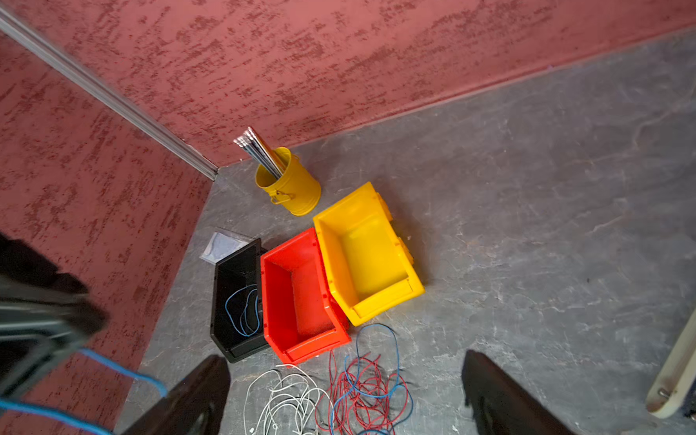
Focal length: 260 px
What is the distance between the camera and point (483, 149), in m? 0.468
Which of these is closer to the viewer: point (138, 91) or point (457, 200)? point (457, 200)
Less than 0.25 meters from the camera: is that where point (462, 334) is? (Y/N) N.
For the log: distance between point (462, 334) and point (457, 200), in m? 0.198
